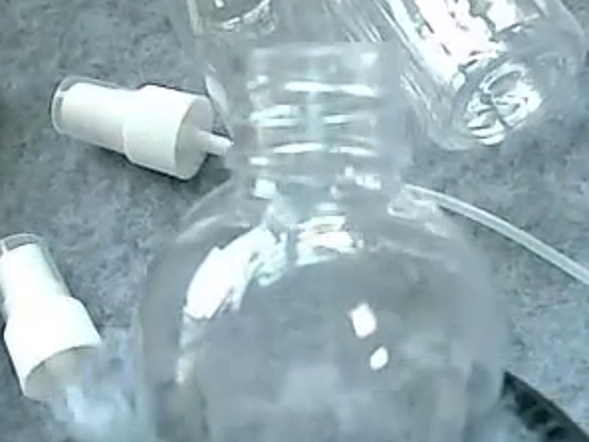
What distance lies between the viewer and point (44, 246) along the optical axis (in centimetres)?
23.8

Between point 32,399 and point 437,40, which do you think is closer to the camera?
point 32,399

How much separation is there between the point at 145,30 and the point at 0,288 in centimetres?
9.4

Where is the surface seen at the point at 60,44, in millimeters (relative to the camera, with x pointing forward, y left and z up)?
(282, 74, 56)

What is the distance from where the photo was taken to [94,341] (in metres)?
0.22

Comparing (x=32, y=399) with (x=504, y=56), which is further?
(x=504, y=56)

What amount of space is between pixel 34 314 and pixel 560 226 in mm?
129

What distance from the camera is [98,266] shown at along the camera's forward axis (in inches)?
9.50

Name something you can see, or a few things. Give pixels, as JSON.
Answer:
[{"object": "clear bottle", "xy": [312, 302]}]

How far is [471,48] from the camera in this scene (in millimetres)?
244

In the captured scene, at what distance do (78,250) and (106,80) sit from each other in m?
0.06

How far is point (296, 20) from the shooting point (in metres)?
0.26

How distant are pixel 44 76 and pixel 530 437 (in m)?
0.21

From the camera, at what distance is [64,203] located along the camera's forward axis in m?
0.25

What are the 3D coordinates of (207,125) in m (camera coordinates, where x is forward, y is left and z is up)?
(0.243, 0.024, 0.026)

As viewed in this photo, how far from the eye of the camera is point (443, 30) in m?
0.25

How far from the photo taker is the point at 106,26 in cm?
28.0
